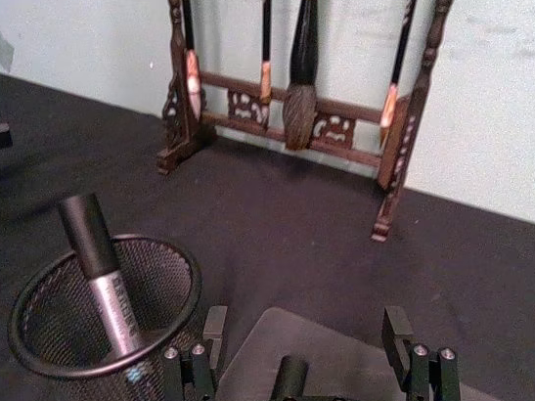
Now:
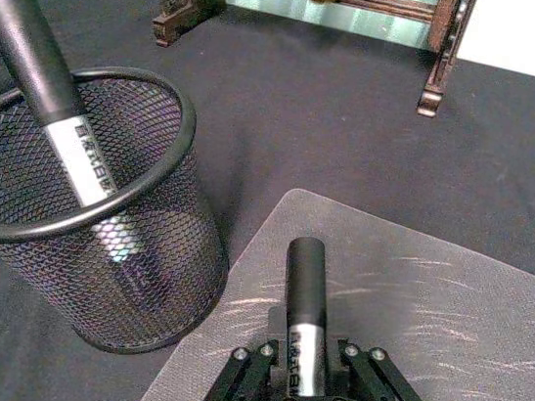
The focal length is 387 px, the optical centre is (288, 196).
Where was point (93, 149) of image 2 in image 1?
[122, 294]
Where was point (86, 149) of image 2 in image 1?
[118, 295]
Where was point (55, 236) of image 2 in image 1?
[108, 374]
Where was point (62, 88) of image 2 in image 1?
[105, 253]
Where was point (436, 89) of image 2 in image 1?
[385, 220]
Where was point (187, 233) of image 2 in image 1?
hidden
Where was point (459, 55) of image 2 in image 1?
[406, 185]
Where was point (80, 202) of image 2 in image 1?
[109, 336]
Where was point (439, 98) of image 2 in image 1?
[388, 227]
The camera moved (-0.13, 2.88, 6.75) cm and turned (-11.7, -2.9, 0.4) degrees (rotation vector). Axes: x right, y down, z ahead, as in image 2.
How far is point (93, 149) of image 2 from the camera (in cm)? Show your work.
Same point in image 1: (122, 294)
Lens distortion: small
Without the rotation = (122, 294) rotated by (11.7, 2.9, -0.4) degrees = (150, 213)
Disparity in y = 213 - 149 = 64 px
Pixels from centre = 213 - 196 = 17 px
Depth = (focal length * move down - pixels from centre * move ahead) / disparity = (387 * 2.88 - 17 * 6.75) / 64 = (1114.56 - 114.75) / 64 = 999.81 / 64 = 15.6 cm
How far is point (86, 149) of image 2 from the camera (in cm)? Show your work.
Same point in image 1: (118, 295)
Lens distortion: small
Without the rotation = (118, 295) rotated by (11.7, 2.9, -0.4) degrees = (146, 214)
Disparity in y = 214 - 149 = 65 px
Pixels from centre = 214 - 196 = 18 px
Depth = (focal length * move down - pixels from centre * move ahead) / disparity = (387 * 2.88 - 18 * 6.75) / 65 = (1114.56 - 121.5) / 65 = 993.06 / 65 = 15.3 cm
